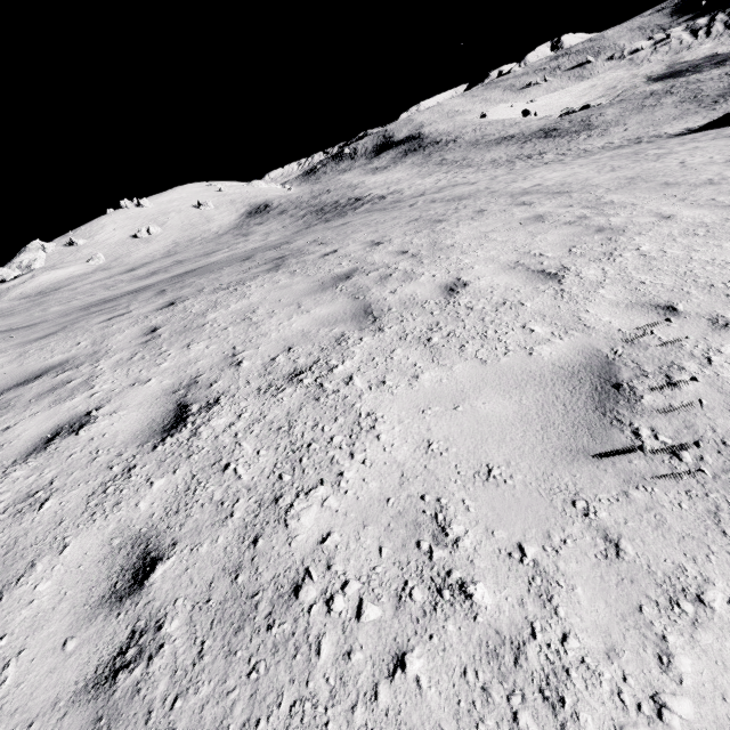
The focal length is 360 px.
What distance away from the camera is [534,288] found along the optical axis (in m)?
4.02

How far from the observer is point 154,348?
4.48 meters

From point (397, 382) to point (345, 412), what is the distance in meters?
0.49

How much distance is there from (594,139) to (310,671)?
59640 millimetres

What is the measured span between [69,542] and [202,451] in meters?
0.82

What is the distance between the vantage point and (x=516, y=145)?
212 ft

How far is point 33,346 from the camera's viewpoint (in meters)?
5.66

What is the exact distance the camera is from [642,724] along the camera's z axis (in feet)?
3.42

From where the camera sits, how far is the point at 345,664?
4.23 ft

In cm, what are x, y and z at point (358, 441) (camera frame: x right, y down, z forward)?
(-4, 49, 230)

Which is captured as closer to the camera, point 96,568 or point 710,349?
point 96,568

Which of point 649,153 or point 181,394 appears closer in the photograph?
point 181,394

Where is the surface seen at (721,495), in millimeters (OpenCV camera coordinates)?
(1562, 572, 1600)

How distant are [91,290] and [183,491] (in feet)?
141

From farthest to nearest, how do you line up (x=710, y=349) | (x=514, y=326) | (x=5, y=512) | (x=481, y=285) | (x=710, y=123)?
(x=710, y=123) → (x=481, y=285) → (x=514, y=326) → (x=710, y=349) → (x=5, y=512)

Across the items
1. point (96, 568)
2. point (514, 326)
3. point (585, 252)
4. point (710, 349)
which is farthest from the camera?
point (585, 252)

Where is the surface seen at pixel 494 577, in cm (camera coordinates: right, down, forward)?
(52, 85, 146)

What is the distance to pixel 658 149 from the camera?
1884cm

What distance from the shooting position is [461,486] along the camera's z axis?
1.87m

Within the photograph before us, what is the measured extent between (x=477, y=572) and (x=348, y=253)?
6.54 metres

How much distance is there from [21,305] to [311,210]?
143 ft

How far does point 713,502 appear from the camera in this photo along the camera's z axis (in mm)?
1578
